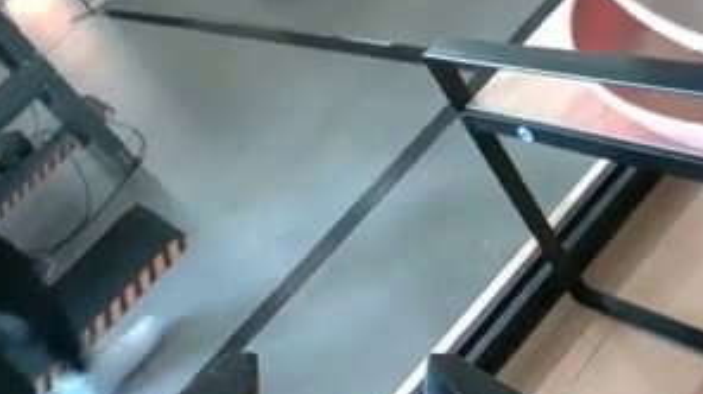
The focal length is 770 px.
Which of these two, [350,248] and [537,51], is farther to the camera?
[350,248]

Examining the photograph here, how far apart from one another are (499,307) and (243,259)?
185.6cm

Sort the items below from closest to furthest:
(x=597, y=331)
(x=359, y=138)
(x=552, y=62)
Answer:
(x=552, y=62), (x=597, y=331), (x=359, y=138)

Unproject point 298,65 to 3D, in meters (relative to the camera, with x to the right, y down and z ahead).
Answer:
(-0.210, -0.497, 2.967)

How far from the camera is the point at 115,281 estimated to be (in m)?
2.514

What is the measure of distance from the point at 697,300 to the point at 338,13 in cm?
284.2

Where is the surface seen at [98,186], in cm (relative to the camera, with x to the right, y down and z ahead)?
(-105.8, -4.5, 314.0)

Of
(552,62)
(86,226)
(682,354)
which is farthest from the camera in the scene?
(86,226)

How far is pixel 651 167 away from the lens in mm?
274

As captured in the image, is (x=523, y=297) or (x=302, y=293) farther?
(x=302, y=293)

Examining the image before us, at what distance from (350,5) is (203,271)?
133.5 cm

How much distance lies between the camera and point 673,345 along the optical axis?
0.379 metres

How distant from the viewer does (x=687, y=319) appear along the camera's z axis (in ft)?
1.259

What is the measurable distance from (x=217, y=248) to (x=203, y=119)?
90.2cm

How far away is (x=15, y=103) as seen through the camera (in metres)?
2.877

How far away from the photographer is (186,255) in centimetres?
241.5

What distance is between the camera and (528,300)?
42.0 cm

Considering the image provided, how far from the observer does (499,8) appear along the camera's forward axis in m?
2.488

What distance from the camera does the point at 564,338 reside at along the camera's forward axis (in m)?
0.411

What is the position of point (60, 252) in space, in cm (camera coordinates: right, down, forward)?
(-113.4, 21.5, 289.7)

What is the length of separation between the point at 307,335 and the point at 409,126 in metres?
0.737

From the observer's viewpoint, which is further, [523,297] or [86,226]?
[86,226]

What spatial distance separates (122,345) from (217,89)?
52.43 inches
